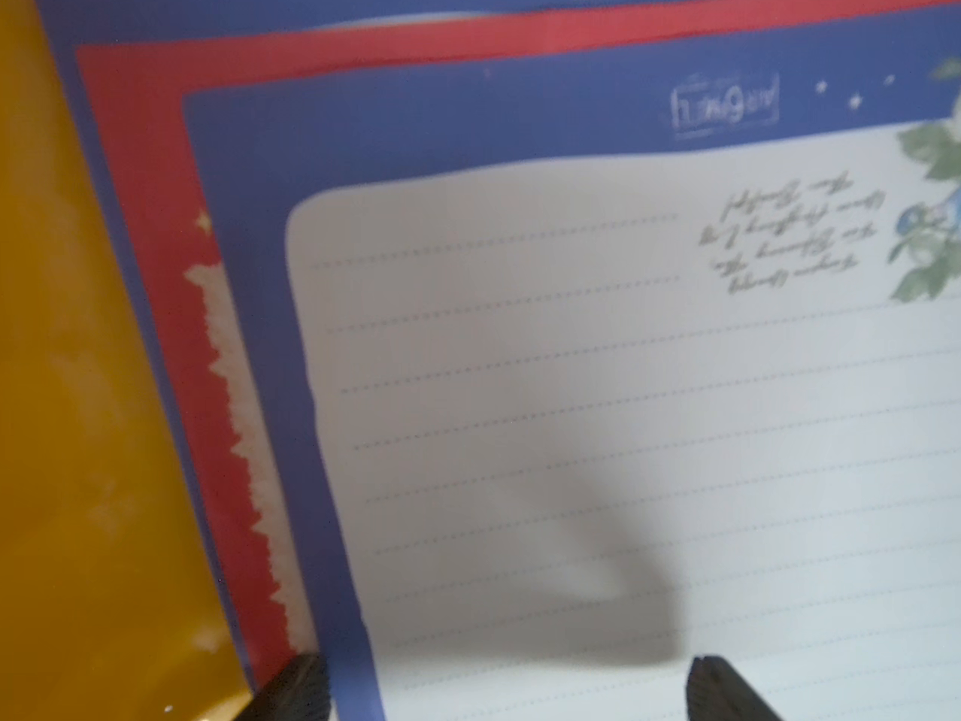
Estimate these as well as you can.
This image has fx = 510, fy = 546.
Relative to the script located at (779,237), is steering to the left a move toward or away from it?
away from
Seen through the back of a slide of this image, which side holds the script located at (779,237), left or right?
left
